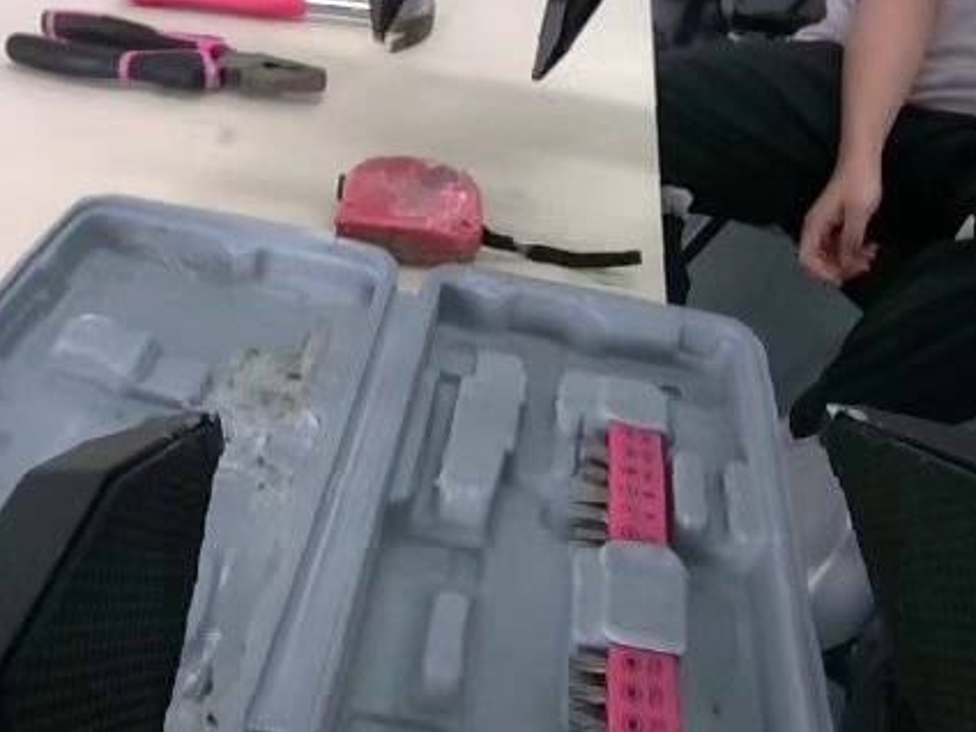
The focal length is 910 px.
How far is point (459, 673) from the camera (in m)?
0.211
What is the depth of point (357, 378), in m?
0.268
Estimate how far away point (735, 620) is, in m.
0.241
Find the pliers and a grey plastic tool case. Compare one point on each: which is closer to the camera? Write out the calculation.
Pliers: pixel (77, 42), depth: about 44.5 cm
Grey plastic tool case: pixel (390, 604), depth: about 22.4 cm
Comparison: 22.4 < 44.5
Closer: grey plastic tool case
